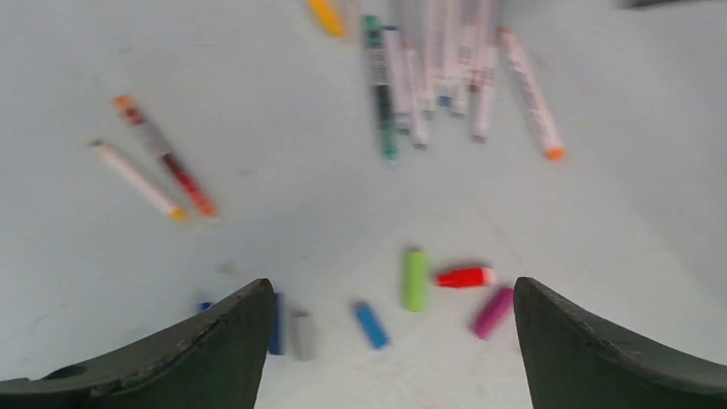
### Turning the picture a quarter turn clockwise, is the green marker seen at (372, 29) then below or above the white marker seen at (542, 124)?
above

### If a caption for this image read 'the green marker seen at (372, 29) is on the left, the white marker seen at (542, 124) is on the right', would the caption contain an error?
no

